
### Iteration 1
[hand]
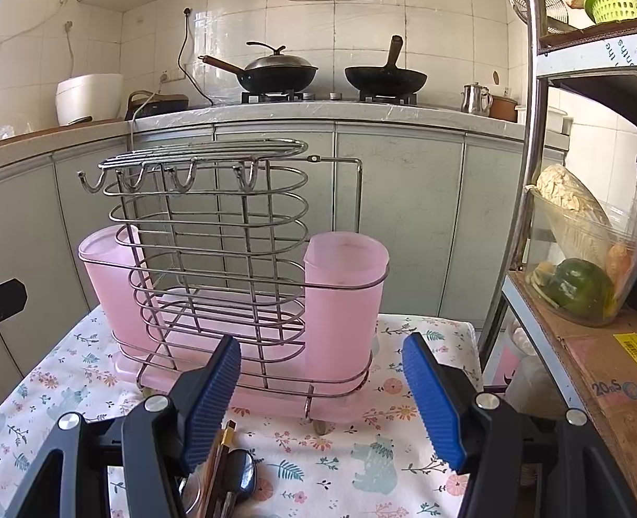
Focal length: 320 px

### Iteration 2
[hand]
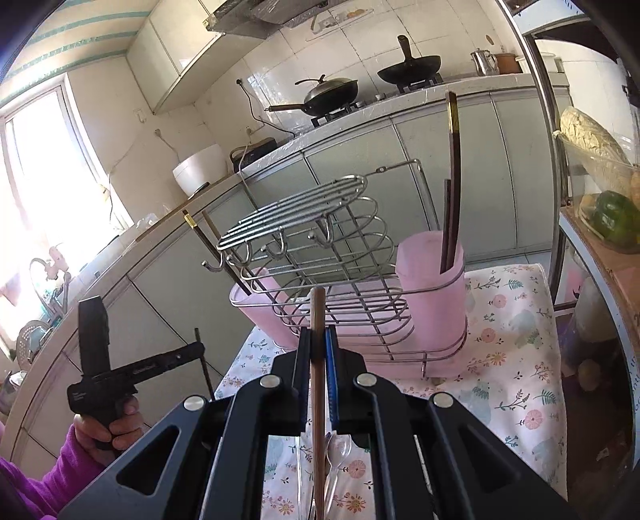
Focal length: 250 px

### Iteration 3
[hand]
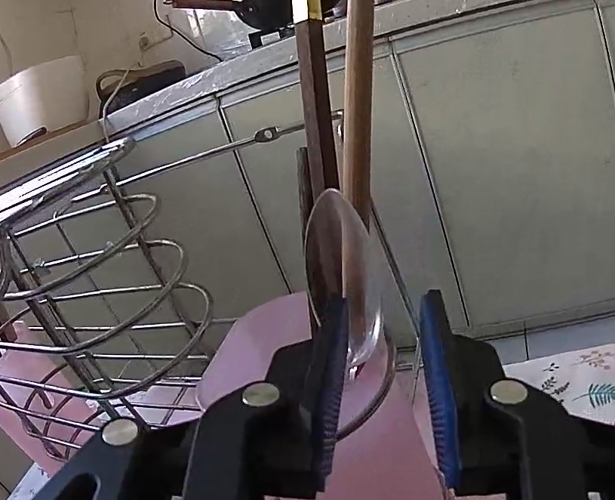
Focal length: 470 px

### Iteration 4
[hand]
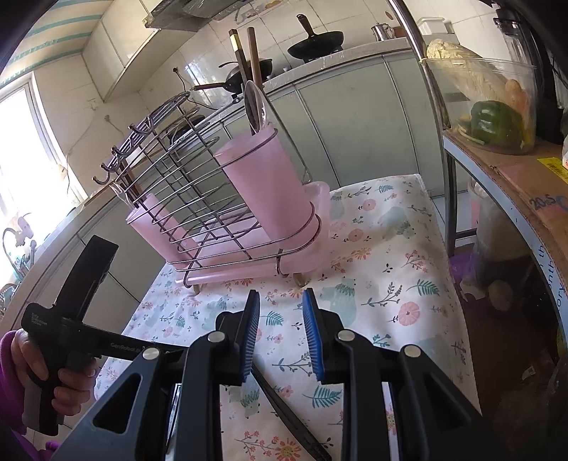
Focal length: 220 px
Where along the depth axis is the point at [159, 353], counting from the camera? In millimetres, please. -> 64 millimetres
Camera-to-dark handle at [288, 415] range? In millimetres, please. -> 132 millimetres
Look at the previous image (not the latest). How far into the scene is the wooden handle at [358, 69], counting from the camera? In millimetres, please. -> 119 millimetres
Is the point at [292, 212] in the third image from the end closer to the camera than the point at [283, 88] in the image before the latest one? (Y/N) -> Y
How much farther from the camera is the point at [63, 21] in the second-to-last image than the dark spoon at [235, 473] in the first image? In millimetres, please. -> 1347 millimetres
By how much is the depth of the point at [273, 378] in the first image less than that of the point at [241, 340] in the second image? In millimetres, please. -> 770 millimetres
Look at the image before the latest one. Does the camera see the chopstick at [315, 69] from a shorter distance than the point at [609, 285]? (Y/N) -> Y
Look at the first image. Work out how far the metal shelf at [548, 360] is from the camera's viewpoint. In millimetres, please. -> 338 millimetres
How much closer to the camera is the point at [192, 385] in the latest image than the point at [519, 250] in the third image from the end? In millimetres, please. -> 771 millimetres
